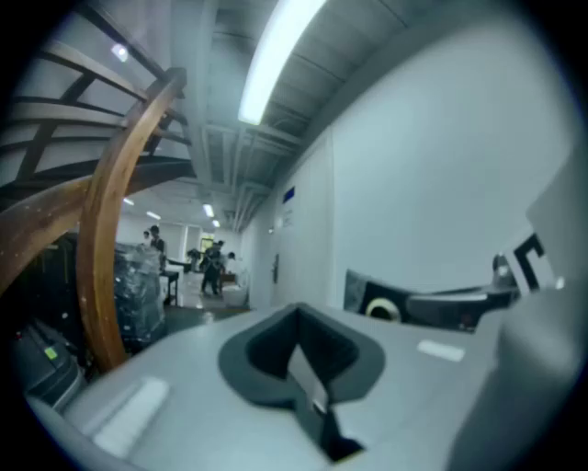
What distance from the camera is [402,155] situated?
1.480 ft

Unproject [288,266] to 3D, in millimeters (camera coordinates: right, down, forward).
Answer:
(-56, 292, 1276)

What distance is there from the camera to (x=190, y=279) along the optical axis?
4591mm

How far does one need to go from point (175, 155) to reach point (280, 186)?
2.178m

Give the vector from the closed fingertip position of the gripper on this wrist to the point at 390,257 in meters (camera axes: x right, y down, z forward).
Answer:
(0.375, 0.035, 0.382)

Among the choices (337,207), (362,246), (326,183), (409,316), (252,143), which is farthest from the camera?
(252,143)

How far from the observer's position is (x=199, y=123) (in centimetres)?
102.2

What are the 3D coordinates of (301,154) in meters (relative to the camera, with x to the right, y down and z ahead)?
(0.073, -0.864, 1.351)

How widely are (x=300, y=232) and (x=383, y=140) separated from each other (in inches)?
33.52

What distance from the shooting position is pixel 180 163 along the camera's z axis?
1.374m

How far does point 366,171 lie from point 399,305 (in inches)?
26.46

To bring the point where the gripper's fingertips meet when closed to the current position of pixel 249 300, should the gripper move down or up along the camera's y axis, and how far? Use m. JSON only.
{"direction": "down", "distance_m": 1.495}

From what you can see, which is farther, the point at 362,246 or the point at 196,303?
the point at 196,303

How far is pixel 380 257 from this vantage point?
527 mm

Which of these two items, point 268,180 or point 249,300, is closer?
point 268,180

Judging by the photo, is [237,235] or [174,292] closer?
[174,292]

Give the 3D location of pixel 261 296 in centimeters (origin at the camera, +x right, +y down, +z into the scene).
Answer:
(-54.1, 99.2, 209.1)

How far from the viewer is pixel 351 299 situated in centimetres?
25.6

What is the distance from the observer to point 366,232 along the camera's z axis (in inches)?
24.01

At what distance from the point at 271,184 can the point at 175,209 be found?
3508 millimetres

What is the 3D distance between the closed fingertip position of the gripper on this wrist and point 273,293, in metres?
1.597

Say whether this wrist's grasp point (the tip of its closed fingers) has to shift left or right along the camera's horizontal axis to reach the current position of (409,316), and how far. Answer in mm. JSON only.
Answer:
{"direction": "right", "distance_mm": 142}

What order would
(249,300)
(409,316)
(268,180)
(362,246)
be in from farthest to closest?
1. (249,300)
2. (268,180)
3. (362,246)
4. (409,316)

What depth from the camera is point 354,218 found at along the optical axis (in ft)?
2.233

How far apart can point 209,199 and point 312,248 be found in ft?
11.169

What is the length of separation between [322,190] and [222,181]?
2.252 meters

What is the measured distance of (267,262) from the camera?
6.401 ft
